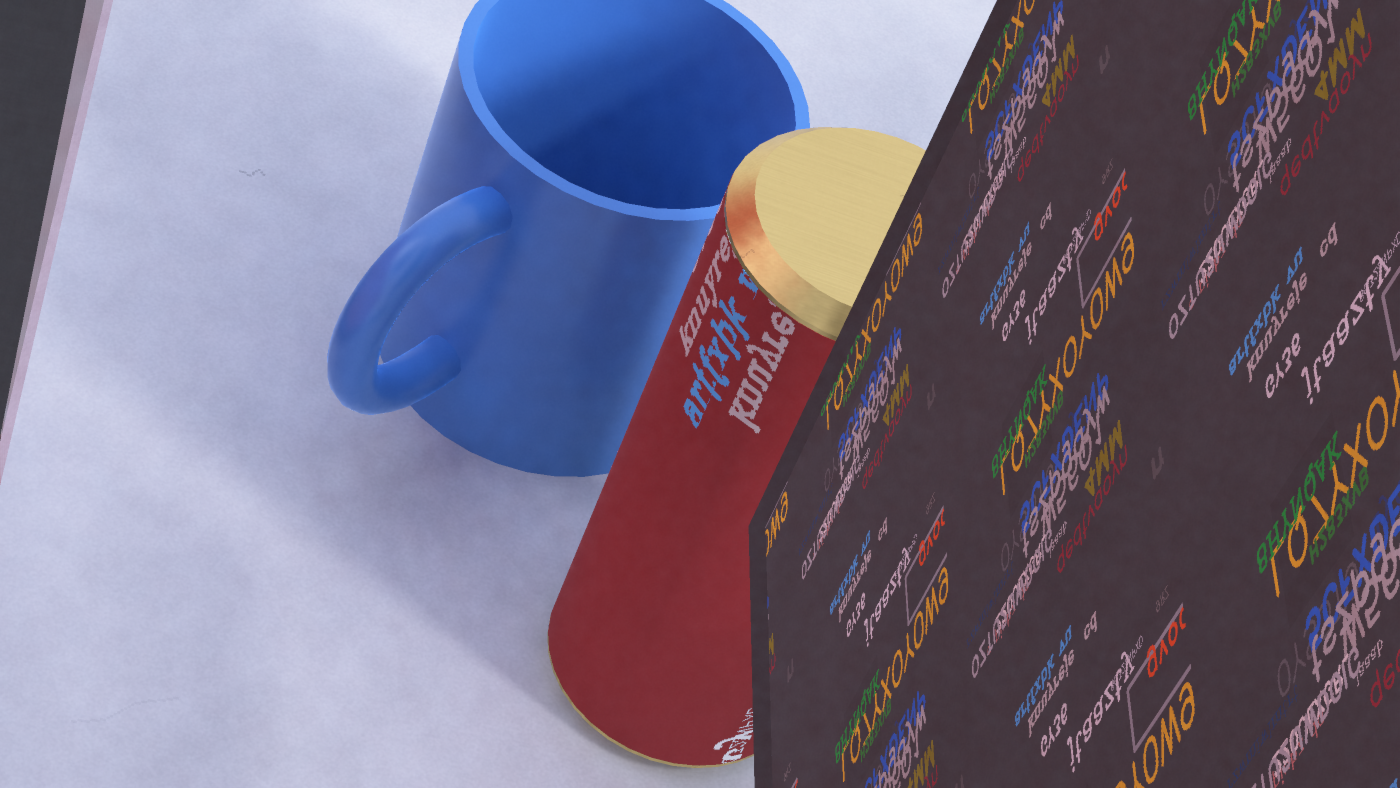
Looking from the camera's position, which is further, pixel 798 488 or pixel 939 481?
pixel 798 488

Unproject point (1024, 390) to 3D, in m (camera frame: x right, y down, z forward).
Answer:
(0.042, 0.000, 0.428)

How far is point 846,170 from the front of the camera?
1.882ft

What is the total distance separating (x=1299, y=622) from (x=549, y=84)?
390mm

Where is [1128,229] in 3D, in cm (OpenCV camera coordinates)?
(5.2, -2.0, 39.9)

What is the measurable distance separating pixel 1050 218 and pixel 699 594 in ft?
0.63

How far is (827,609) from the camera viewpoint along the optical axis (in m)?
0.50

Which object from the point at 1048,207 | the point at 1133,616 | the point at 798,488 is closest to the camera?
the point at 1133,616

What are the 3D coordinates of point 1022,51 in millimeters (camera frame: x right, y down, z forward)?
(45, -48, 456)

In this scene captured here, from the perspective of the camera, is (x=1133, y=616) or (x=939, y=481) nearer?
(x=1133, y=616)

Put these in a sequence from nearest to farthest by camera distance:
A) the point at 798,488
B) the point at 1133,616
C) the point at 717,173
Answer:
the point at 1133,616
the point at 798,488
the point at 717,173

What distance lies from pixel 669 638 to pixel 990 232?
181 mm

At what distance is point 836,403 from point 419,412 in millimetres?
187

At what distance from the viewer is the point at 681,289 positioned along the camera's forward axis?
65.1 cm

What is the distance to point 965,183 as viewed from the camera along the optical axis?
471mm

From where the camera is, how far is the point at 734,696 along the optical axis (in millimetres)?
627

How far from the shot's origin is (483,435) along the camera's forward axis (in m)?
0.68

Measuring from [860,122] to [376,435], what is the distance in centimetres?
16.7

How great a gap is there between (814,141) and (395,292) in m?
0.10

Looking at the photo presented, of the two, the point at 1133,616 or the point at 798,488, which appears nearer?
the point at 1133,616

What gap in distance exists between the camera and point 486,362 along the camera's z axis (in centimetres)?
66.8

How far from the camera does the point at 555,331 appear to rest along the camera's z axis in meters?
0.66

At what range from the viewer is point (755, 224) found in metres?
0.56
